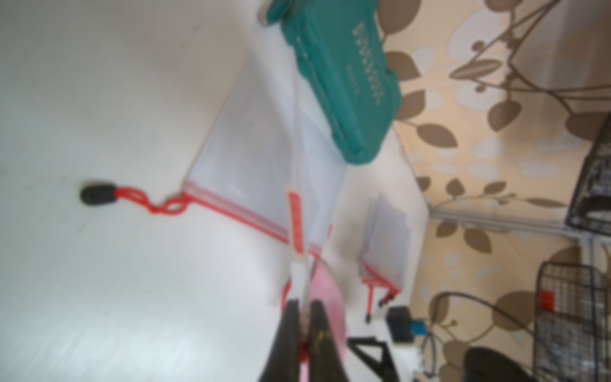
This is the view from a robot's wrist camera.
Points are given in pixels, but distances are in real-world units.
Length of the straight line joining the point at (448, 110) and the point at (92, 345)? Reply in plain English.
A string stretched from the point at (448, 110) to the point at (92, 345) would measure 65.1 cm.

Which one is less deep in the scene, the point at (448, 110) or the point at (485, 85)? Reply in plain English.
In the depth comparison of the point at (448, 110) and the point at (485, 85), the closer one is the point at (485, 85).

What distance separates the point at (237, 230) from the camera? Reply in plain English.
The estimated depth of the point at (237, 230) from the camera is 25.6 cm.

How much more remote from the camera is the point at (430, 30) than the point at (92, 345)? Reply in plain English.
Along the optical axis, the point at (430, 30) is offset behind the point at (92, 345) by 19.8 cm.

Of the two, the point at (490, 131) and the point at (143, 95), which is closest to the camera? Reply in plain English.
Of the point at (143, 95) and the point at (490, 131), the one nearer the lens is the point at (143, 95).

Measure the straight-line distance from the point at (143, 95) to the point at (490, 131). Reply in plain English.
Measured point to point, the point at (143, 95) and the point at (490, 131) are 63.8 cm apart.

